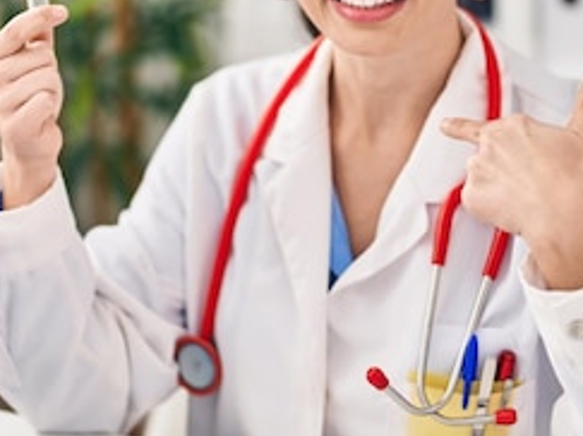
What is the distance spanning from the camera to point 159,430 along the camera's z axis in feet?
5.72

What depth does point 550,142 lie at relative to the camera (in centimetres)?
131

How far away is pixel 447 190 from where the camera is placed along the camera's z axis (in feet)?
5.10

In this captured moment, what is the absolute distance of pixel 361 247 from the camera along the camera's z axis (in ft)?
5.29

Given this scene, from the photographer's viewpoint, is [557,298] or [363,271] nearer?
[557,298]

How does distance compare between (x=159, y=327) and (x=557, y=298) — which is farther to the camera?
(x=159, y=327)

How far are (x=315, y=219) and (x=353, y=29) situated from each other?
189mm

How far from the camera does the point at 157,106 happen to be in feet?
8.89

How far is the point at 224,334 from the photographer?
5.40 ft

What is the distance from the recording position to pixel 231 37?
2.41 metres

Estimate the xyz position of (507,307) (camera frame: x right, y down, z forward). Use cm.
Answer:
(19, 8, 152)

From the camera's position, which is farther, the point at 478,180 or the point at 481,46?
the point at 481,46

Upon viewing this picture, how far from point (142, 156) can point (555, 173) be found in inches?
62.0

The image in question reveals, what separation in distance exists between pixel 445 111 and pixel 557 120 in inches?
4.1

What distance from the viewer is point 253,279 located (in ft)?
5.34

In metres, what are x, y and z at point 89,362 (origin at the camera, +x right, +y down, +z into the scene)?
(-0.17, 0.13, 1.54)

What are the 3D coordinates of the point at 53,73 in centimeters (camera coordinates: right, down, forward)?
(-20, -12, 145)

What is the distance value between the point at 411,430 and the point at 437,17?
36 centimetres

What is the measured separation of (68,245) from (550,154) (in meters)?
0.45

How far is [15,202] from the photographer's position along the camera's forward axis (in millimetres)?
1499

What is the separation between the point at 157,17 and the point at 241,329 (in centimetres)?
116
